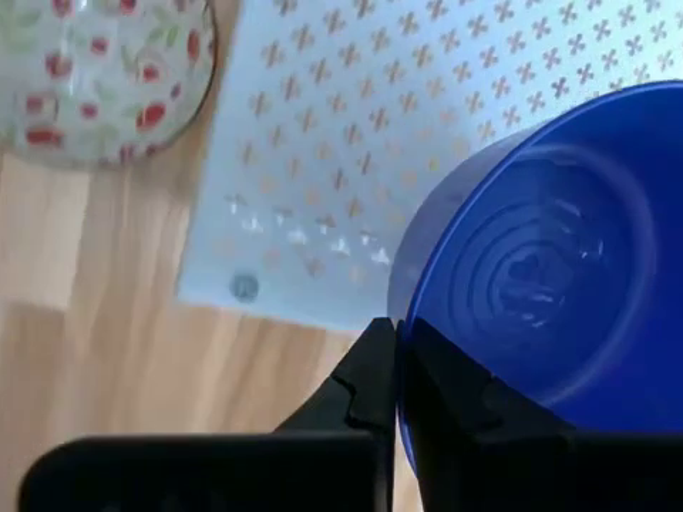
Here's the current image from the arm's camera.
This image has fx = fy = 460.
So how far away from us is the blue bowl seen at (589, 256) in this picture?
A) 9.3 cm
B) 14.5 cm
B
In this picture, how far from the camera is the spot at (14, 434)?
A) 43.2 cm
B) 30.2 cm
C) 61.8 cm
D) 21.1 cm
B
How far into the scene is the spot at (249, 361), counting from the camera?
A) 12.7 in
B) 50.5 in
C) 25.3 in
A
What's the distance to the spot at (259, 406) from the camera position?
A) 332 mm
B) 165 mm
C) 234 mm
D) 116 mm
A
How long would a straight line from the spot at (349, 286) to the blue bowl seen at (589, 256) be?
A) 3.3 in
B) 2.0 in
A
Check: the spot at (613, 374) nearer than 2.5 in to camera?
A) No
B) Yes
A
